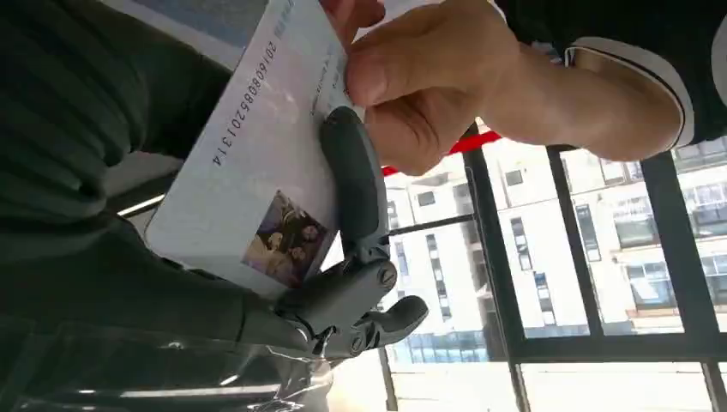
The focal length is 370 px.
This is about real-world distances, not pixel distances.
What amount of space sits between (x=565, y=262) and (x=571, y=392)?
45.26 inches

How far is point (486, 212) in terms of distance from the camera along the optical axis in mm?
3413

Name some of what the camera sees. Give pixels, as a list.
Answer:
- white card [258,164]

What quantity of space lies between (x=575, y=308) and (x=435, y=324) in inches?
53.12

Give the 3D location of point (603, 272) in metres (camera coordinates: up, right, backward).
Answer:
(-0.522, 1.966, -3.017)

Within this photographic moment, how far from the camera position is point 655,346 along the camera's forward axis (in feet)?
9.132

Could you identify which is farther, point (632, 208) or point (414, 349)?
point (414, 349)

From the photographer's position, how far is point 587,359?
3058mm

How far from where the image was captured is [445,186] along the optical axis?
3852mm

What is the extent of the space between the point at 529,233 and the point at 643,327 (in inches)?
42.93

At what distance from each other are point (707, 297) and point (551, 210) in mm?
1184

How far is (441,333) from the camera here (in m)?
3.859

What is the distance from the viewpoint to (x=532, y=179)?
3.311 meters

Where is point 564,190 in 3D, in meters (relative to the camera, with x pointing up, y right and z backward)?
(0.160, 1.708, -3.148)

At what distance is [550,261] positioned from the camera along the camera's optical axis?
3.230m

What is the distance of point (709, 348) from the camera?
8.488 feet
